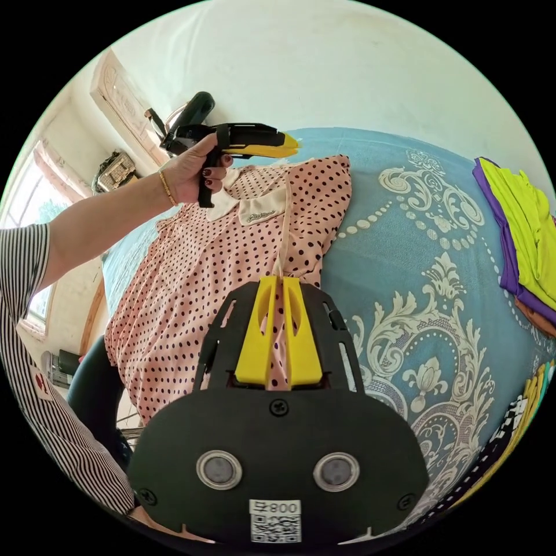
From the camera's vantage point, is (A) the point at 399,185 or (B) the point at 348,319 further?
(A) the point at 399,185

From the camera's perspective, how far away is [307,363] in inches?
2.55

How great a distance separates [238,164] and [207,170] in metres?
0.409

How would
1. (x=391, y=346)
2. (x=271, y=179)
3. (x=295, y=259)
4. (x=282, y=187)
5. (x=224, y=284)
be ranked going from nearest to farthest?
(x=391, y=346) < (x=295, y=259) < (x=224, y=284) < (x=282, y=187) < (x=271, y=179)

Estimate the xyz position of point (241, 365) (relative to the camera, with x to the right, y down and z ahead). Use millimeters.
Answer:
(-16, 35, 63)

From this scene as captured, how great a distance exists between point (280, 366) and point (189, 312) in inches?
7.55

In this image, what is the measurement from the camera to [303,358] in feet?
0.220

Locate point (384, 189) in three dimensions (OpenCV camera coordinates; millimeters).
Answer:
(209, -187, 250)

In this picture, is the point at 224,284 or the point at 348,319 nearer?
the point at 348,319

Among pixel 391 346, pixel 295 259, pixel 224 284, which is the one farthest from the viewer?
pixel 224 284

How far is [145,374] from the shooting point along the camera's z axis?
0.218m

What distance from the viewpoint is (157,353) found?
230 millimetres

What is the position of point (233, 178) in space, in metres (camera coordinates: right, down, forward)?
(-0.143, -0.325, 0.429)

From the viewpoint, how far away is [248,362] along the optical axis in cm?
6.5

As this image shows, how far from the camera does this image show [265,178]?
0.377 metres

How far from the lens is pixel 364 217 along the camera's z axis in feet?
0.783

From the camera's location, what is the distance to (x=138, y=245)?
53.6cm

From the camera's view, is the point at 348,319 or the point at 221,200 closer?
the point at 348,319

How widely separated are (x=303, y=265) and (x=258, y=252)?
95 mm

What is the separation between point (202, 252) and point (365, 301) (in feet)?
0.995

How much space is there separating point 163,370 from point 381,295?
0.374 meters

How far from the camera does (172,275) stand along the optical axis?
328 millimetres

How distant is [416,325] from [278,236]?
23.9cm
